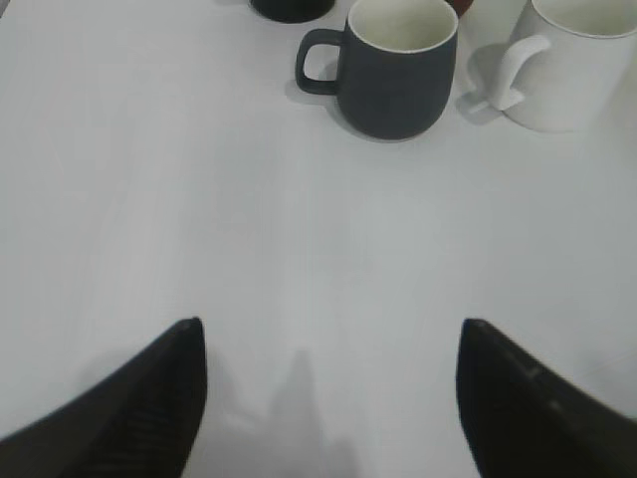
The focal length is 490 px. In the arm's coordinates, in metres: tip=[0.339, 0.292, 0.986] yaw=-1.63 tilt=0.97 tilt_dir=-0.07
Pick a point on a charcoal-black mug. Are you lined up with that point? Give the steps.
Charcoal-black mug: at (390, 87)
Going straight down, the gripper lands at: (319, 470)
Error right in the picture ≈ 0.047 m
Error up in the picture ≈ 0.227 m
Picture right, in the arm's axes = (cos(yaw), sin(yaw)) = (cos(-1.63), sin(-1.63)) = (-0.059, -0.998)
Picture up, in the arm's axes = (-sin(yaw), cos(yaw)) = (0.998, -0.059)
Move = error right * picture right + error up * picture up = 0.047 * (-0.059, -0.998) + 0.227 * (0.998, -0.059) = (0.224, -0.060) m
New position = tip + move = (0.339, 0.292) + (0.224, -0.060) = (0.563, 0.232) m
Distance to move = sqrt(0.224^2 + (-0.060)^2) = 0.232 m
Lined up (within 0.02 m)? 0.232 >= 0.02, so no
